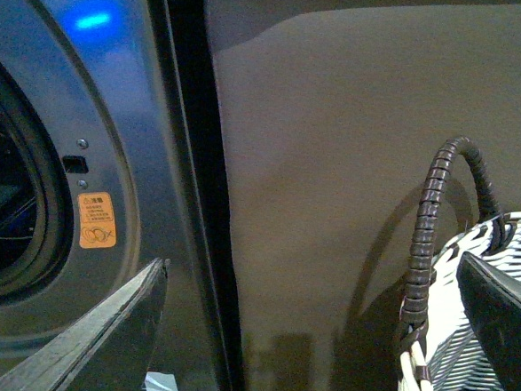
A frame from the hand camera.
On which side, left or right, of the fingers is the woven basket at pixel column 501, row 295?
Right
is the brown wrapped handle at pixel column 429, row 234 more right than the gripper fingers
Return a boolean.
True
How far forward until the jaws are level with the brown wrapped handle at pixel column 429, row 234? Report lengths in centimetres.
6.2 centimetres
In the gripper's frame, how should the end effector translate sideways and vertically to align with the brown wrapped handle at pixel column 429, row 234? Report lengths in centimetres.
6.8 centimetres right, then 3.8 centimetres down
